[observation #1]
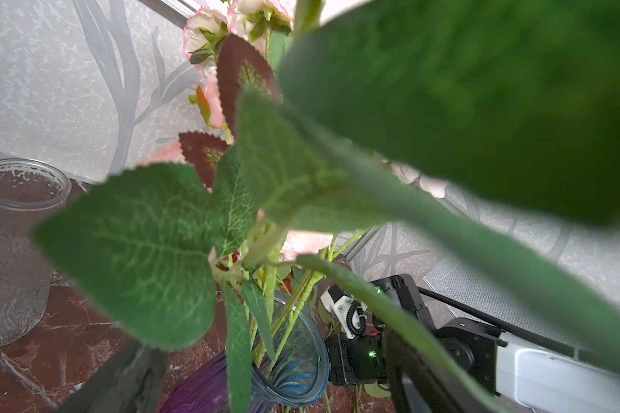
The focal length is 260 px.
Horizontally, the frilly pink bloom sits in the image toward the left.
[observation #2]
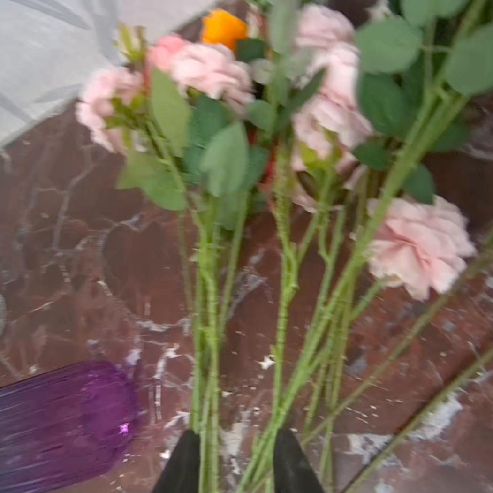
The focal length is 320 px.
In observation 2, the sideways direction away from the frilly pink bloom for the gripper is left.
